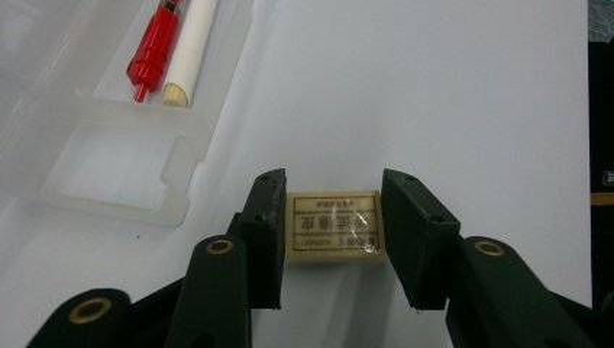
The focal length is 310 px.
- Distance of the red pen located at (155, 50) from the lens? I need it in inches.
- I'd estimate 5.9 inches.
- Distance of the white stick located at (188, 50) from the lens? I need it in inches.
- I'd estimate 5.7 inches.
- Distance of the spot at (582, 41) from the lens? I need it in inches.
- I'd estimate 5.7 inches.
